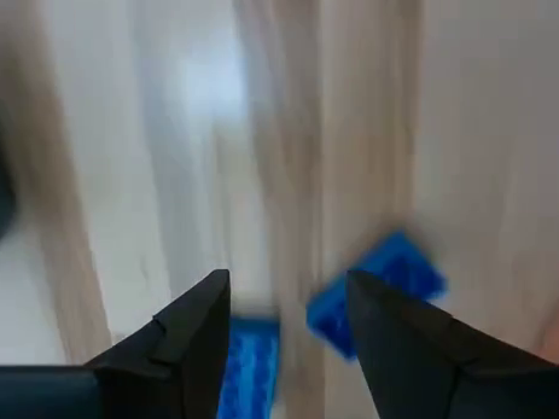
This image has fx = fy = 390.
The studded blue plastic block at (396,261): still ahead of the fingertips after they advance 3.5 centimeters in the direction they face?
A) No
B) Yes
B)
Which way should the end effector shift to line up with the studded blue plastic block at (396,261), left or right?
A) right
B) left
A)
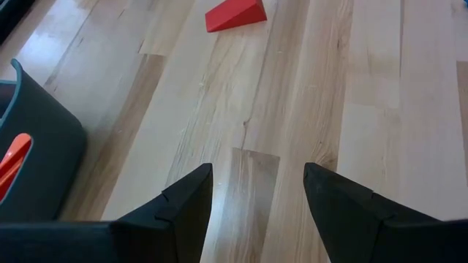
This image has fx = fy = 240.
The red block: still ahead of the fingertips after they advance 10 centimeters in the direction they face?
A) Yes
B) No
A)
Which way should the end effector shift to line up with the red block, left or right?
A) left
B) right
A)
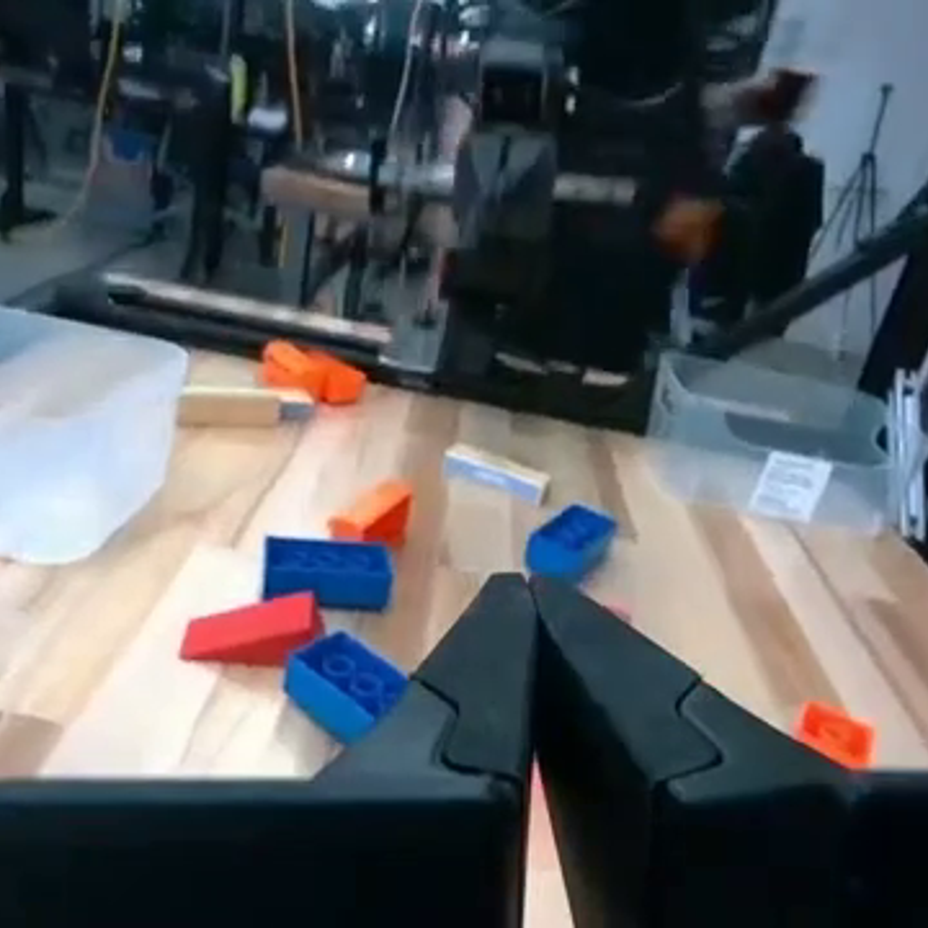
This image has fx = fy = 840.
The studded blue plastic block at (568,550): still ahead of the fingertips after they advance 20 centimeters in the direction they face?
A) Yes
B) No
A)
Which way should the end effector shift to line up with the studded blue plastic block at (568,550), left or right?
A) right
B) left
A)
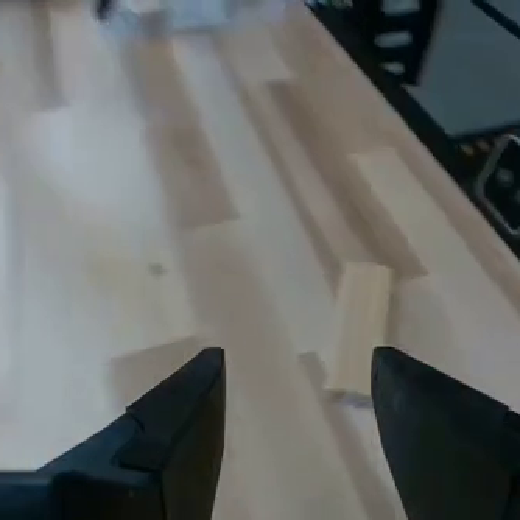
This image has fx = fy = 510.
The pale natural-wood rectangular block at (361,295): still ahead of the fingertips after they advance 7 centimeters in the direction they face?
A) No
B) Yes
B)
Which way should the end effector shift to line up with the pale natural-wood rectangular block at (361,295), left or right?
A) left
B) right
B)
